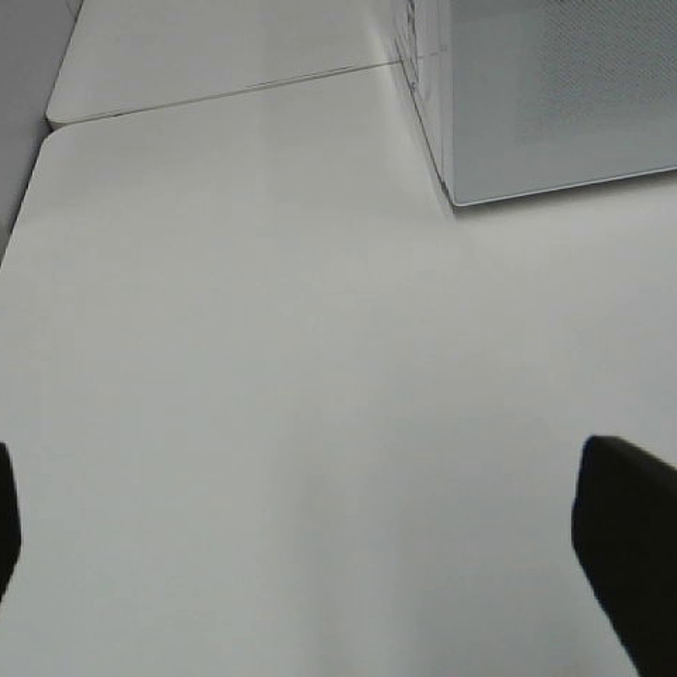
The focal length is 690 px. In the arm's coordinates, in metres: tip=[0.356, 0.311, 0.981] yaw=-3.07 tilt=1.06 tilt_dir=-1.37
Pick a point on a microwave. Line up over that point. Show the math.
Microwave: pixel (543, 95)
Going straight down, the gripper lands: below the picture
Error right in the picture ~ 0.122 m
Error up in the picture ~ 0.325 m
Picture right, in the arm's axes = (cos(yaw), sin(yaw)) = (cos(-3.07), sin(-3.07)) = (-0.997, -0.072)
Picture up, in the arm's axes = (-sin(yaw), cos(yaw)) = (0.072, -0.997)
Move = error right * picture right + error up * picture up = 0.122 * (-0.997, -0.072) + 0.325 * (0.072, -0.997) = (-0.098, -0.333) m
Goal = tip + move = (0.356, 0.311) + (-0.098, -0.333) = (0.258, -0.022) m
Length of the move = sqrt((-0.098)**2 + (-0.333)**2) = 0.347 m
Lined up before the move (within 0.02 m)? 0.347 >= 0.02, so no
